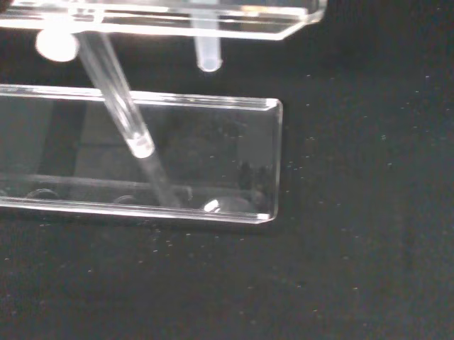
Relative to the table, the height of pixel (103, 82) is 3.8 inches.
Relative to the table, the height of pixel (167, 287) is 0.0 inches.
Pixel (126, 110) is 2.5 inches above the table.
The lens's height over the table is 11.3 inches.
